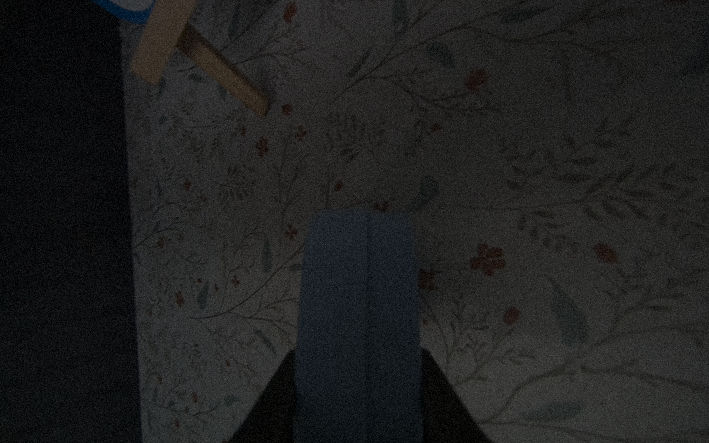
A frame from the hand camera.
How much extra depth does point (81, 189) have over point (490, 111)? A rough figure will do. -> 23cm, approximately.
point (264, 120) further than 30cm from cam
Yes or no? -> no
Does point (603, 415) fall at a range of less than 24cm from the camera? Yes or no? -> yes
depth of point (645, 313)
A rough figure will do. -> Depth: 10cm.
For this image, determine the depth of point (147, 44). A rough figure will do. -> Maybe 15cm.
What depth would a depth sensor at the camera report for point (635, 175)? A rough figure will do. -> Somewhere near 11cm.
